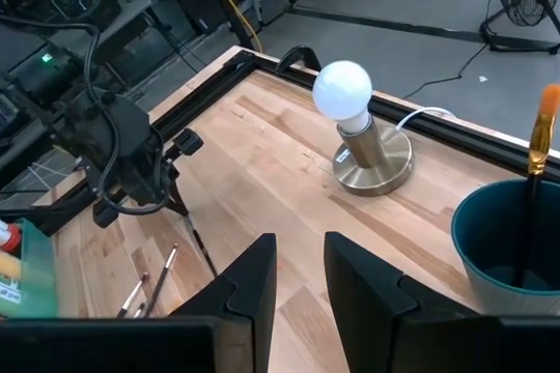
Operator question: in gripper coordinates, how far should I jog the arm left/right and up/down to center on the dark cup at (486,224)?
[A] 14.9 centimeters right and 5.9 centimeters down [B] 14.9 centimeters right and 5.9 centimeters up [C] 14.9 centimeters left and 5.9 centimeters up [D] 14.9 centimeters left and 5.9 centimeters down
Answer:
A
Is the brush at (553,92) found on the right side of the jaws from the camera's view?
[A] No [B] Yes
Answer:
B
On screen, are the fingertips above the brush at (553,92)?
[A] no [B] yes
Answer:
A
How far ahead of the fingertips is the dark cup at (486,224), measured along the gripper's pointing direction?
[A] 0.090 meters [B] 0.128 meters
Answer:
B
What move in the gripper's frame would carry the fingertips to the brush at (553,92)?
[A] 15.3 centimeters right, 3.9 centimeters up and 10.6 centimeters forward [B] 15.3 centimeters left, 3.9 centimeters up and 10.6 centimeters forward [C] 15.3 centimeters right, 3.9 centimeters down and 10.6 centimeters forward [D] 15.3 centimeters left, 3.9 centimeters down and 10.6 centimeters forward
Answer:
A
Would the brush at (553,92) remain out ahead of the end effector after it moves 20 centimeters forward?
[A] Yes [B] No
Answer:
B
